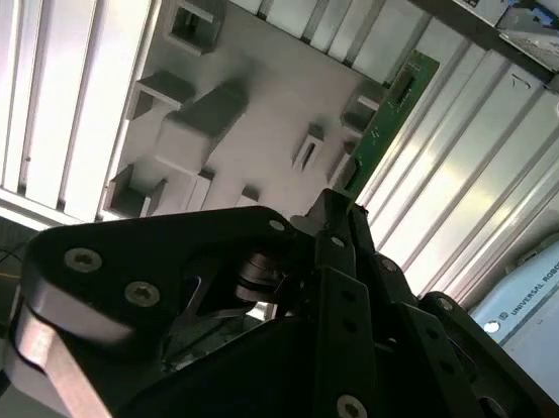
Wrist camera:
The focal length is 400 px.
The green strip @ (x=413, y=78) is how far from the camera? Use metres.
It's 0.158 metres away.
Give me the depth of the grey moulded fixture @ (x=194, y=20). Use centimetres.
Somewhere near 30.5 centimetres.
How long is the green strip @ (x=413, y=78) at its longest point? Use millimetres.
That's around 61 millimetres.
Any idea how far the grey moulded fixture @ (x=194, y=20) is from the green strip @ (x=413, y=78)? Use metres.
Roughly 0.223 metres in a straight line.
